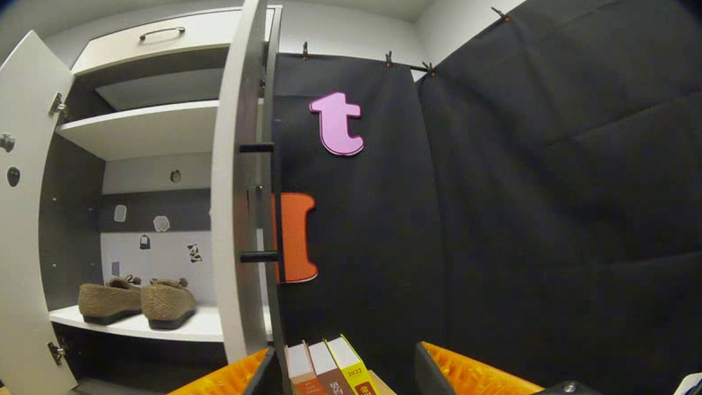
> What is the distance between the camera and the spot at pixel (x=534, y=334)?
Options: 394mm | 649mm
649mm
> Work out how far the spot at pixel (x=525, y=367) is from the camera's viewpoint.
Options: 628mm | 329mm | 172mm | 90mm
628mm
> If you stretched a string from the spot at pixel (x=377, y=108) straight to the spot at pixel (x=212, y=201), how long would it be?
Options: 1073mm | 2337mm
1073mm
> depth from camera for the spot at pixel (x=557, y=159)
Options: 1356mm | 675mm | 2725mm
675mm
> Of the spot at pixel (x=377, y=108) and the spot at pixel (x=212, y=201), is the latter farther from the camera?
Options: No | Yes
No
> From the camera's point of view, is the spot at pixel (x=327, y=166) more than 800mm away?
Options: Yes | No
Yes
